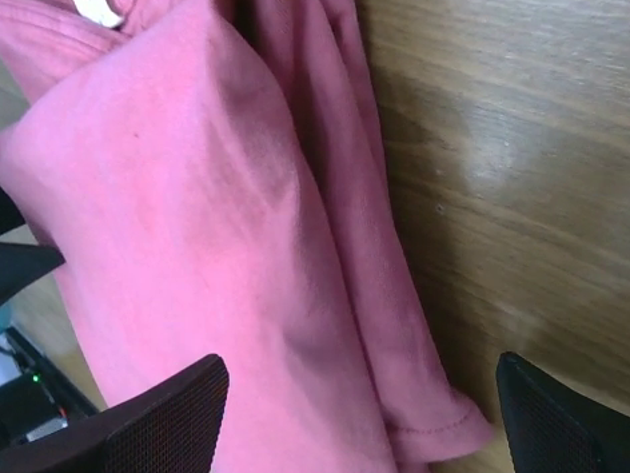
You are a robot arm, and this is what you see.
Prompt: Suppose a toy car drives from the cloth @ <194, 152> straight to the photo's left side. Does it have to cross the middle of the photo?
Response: no

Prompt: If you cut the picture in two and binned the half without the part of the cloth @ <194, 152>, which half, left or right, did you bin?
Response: right

